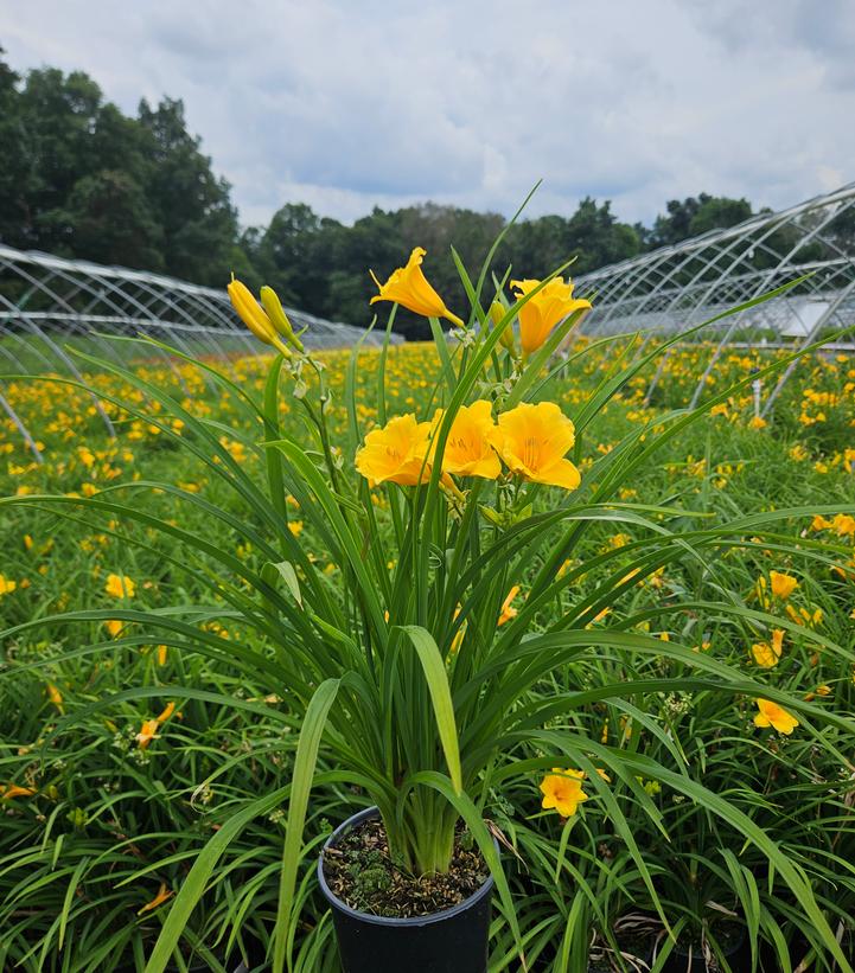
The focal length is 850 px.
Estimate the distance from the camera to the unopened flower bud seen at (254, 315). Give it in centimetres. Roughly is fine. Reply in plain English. The range from the camera to the unopened flower bud seen at (254, 315) is 76 centimeters.
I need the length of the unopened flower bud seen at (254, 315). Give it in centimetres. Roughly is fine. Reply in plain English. The longest side of the unopened flower bud seen at (254, 315) is approximately 8 centimeters.
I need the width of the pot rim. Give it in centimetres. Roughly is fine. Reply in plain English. The real-world width of the pot rim is close to 15 centimeters.
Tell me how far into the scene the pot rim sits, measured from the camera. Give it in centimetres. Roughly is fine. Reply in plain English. The range from the camera to the pot rim is 78 centimeters.
